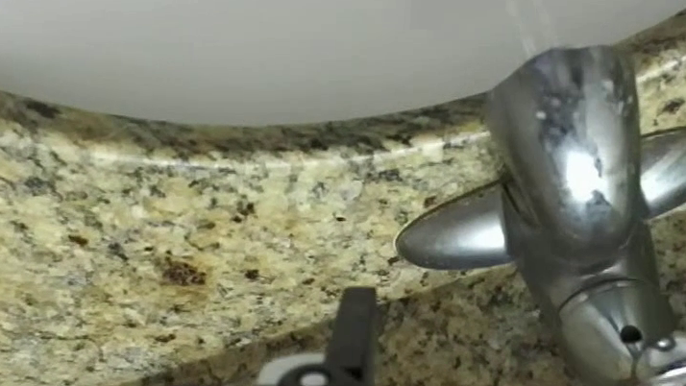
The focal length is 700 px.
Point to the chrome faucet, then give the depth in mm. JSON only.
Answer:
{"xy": [570, 165], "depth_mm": 184}

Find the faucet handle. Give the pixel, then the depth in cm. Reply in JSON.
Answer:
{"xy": [678, 373], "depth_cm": 16.8}

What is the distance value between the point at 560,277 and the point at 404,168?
0.078 metres

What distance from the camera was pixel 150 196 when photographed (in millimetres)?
293

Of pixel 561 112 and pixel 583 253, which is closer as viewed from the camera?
pixel 561 112

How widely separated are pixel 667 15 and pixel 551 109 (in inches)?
4.68

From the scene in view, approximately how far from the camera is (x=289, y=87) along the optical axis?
11.19 inches

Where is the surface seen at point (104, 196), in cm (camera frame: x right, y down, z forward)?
(-9.1, 0.2, 29.1)

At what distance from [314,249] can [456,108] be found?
3.79 inches

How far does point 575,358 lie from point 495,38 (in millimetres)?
128

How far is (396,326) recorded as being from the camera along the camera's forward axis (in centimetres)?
36.6

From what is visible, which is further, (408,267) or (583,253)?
(408,267)

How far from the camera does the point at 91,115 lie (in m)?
0.280

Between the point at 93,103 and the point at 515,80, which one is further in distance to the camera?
the point at 93,103

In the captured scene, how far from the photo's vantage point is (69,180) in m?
0.282

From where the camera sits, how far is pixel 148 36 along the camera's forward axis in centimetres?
26.7

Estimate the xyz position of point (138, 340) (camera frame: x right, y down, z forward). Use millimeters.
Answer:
(-104, 77, 379)

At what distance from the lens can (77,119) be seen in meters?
0.276

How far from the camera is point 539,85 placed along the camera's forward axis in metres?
0.178
